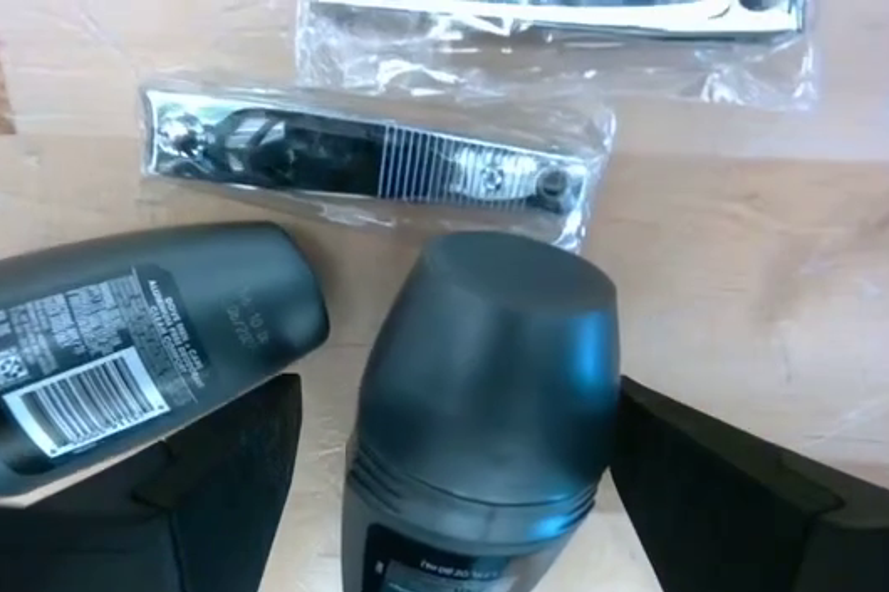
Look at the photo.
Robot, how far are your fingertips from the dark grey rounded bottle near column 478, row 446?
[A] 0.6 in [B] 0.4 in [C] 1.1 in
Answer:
[C] 1.1 in
